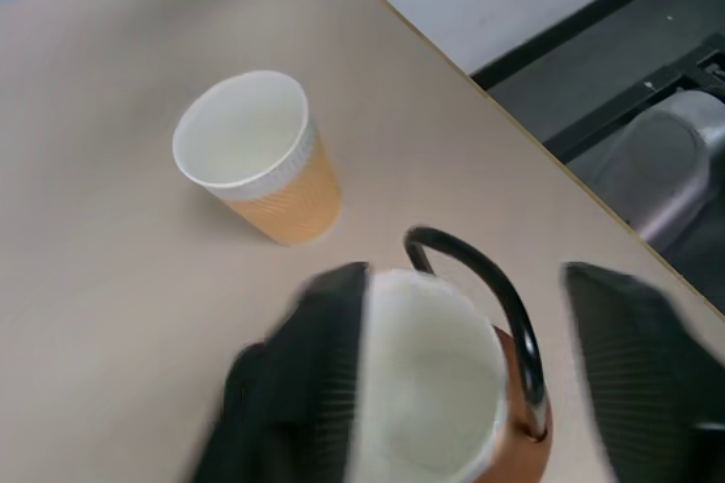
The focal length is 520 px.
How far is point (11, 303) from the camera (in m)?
0.346
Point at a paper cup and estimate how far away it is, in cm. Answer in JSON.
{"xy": [246, 142], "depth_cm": 29.3}
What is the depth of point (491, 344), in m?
0.173
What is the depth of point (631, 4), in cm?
118.8
